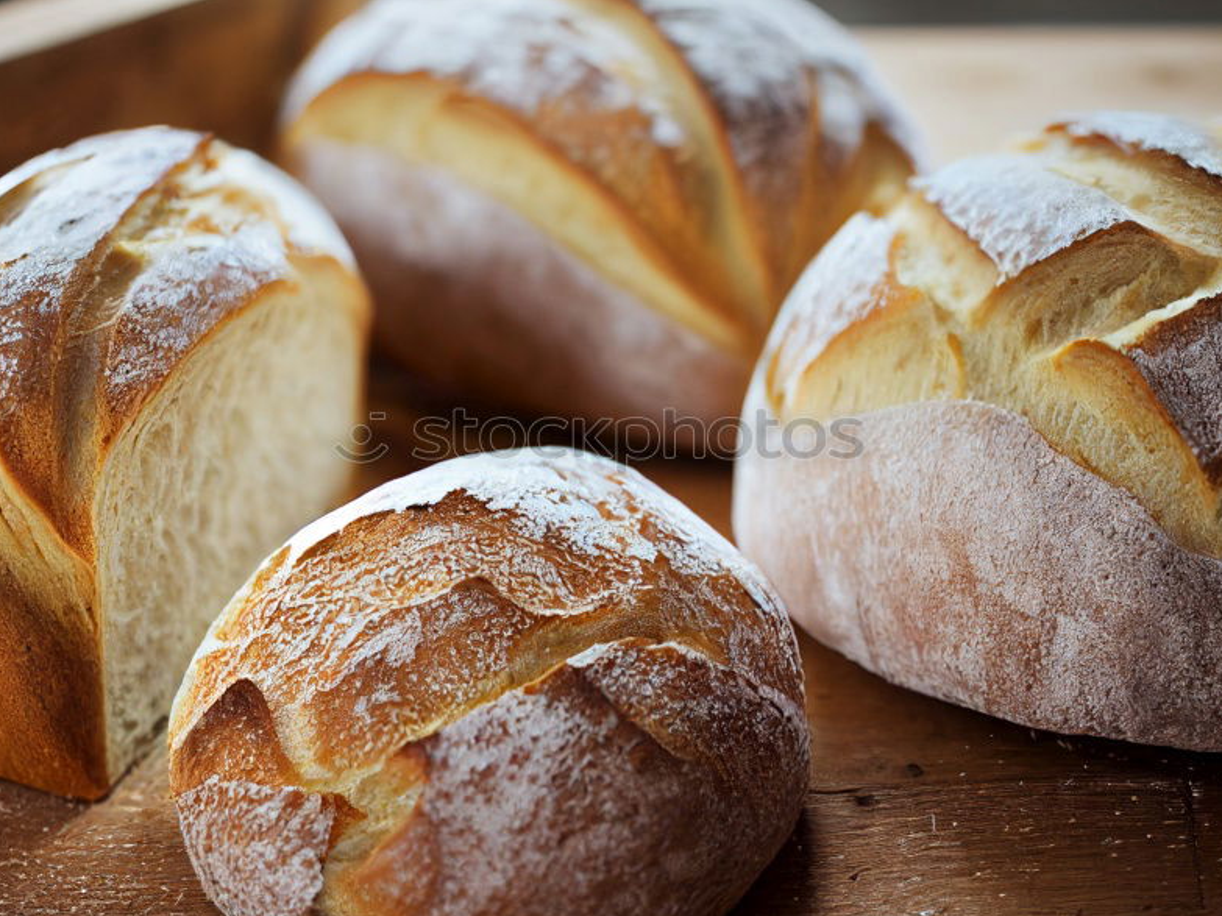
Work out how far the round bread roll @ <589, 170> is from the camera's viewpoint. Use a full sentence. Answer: Looking through the camera, the round bread roll @ <589, 170> is about 62.9 cm away.
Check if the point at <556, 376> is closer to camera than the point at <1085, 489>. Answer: no
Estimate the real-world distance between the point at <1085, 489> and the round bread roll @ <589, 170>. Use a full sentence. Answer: Measured in 3D, the distance from the point at <1085, 489> to the round bread roll @ <589, 170> is 19.4 cm.
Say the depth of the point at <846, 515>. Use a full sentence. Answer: The distance from the camera to the point at <846, 515> is 54.3 cm.
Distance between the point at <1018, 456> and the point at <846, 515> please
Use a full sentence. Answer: Measured point to point, the point at <1018, 456> and the point at <846, 515> are 5.1 cm apart.
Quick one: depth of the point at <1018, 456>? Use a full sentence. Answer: Relative to the camera, the point at <1018, 456> sits at a depth of 51.2 cm.
